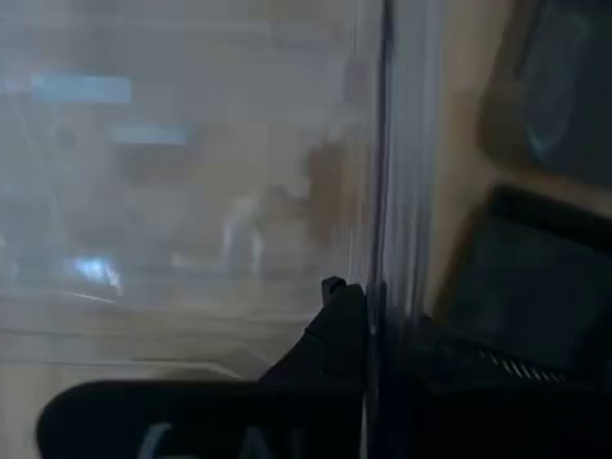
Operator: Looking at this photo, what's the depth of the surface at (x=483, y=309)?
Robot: The range from the camera to the surface at (x=483, y=309) is 27.0 cm.
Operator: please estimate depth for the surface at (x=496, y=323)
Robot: In camera coordinates, the surface at (x=496, y=323) has a depth of 27.0 cm.
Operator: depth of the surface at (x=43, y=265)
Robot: The z-distance from the camera to the surface at (x=43, y=265) is 29.1 cm.
